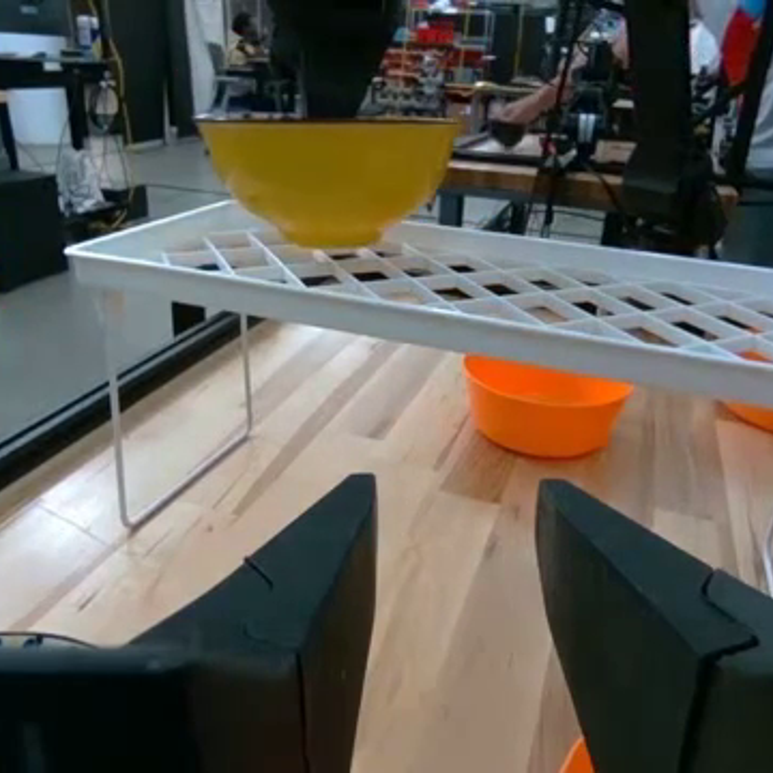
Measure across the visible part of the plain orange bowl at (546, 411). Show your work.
True span ≈ 9.5 cm
Edges: (472, 399), (613, 426)
Apparent span = √((613 − 472)² + (426 − 399)²) = 144 px
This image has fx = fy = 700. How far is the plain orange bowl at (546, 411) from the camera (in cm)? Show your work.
Distance = focal length × true span / apparent span = 700 × 9.5 / 144 = 46.2 cm
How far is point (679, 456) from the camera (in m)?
0.477
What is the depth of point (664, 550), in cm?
7.9
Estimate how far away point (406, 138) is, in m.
0.273
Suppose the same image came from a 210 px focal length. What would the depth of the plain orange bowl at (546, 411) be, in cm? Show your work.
Distance = focal length × true span / apparent span = 210 × 9.5 / 144 = 13.9 cm
